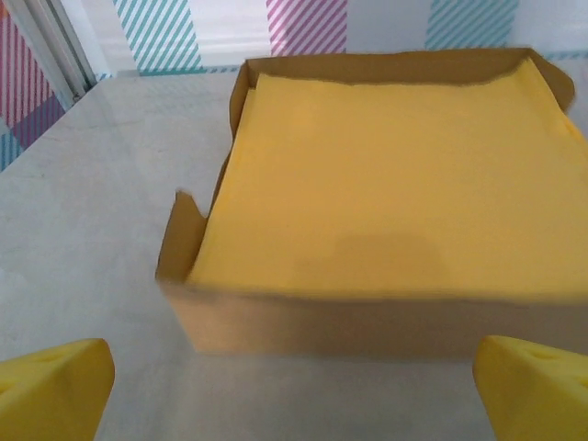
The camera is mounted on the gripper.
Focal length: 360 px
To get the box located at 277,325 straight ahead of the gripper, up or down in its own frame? Down
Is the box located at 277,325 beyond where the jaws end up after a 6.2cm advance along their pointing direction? No
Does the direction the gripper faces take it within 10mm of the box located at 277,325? No
